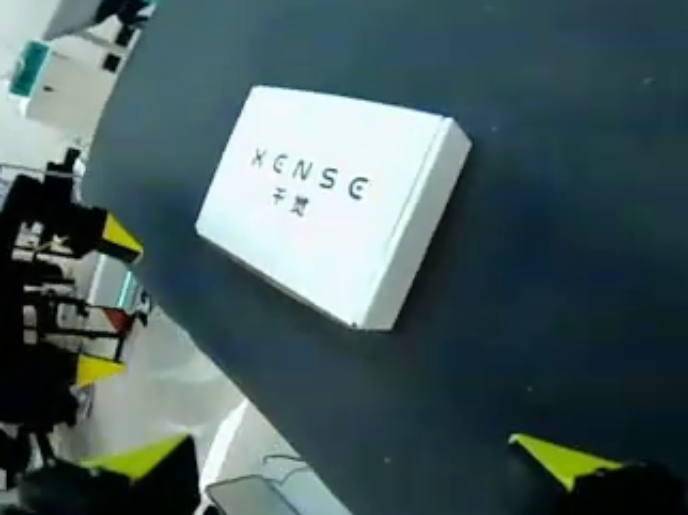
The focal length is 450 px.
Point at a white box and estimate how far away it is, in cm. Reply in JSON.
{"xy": [330, 189], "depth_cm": 30.9}
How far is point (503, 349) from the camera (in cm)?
26.0
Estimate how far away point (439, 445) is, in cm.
27.4
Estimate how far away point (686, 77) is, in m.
0.20
